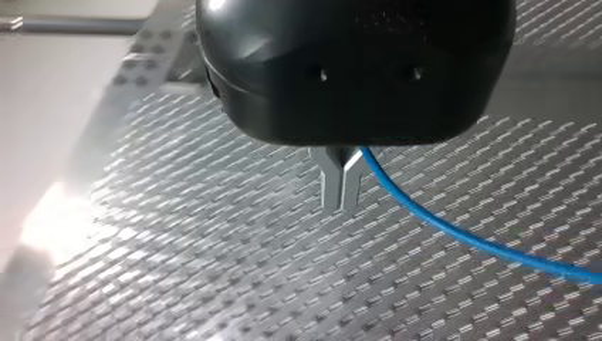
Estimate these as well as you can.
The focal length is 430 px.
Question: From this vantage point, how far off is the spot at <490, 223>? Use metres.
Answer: 0.379 metres.

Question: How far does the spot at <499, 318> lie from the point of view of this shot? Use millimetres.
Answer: 335 millimetres.

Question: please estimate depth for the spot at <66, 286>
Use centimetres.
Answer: 40.0 centimetres.

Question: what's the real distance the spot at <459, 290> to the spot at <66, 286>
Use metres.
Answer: 0.349 metres.

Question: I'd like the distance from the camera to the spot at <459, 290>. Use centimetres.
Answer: 35.0 centimetres.

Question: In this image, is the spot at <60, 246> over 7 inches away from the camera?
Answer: Yes.

